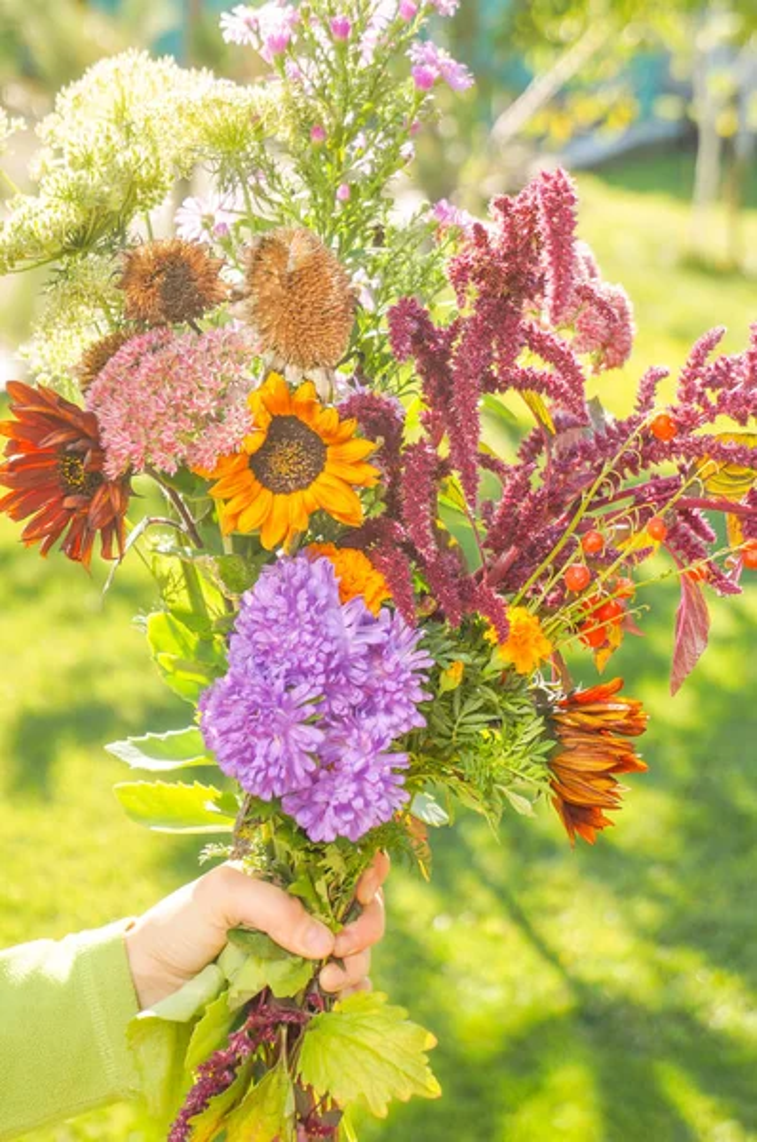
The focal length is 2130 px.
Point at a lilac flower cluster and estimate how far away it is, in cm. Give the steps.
Position in the image: (318, 701)
Edges: (295, 560), (337, 834)
Apparent size = √((337 − 295)² + (834 − 560)²) = 277 px
Real size ≈ 10.8 cm
Distance = focal length × real size ÷ apparent size = 2130 × 10.8 ÷ 277 = 83.0 cm
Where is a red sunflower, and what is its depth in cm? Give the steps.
Position in the image: (594, 756)
Edges: (573, 844), (607, 682)
Apparent size = √((607 − 573)² + (844 − 682)²) = 166 px
Real size ≈ 6.9 cm
Distance = focal length × real size ÷ apparent size = 2130 × 6.9 ÷ 166 = 88.5 cm
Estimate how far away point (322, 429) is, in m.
0.822
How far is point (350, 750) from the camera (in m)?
0.830
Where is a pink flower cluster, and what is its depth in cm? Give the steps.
Position in the image: (174, 400)
Edges: (101, 436), (253, 358)
Apparent size = √((253 − 101)² + (436 − 358)²) = 171 px
Real size ≈ 6.5 cm
Distance = focal length × real size ÷ apparent size = 2130 × 6.5 ÷ 171 = 81.0 cm
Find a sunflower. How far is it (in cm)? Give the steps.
Position in the image: (291, 467)
Edges: (227, 533), (337, 413)
Apparent size = √((337 − 227)² + (533 − 413)²) = 163 px
Real size ≈ 6.3 cm
Distance = focal length × real size ÷ apparent size = 2130 × 6.3 ÷ 163 = 82.3 cm
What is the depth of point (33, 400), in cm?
82.9
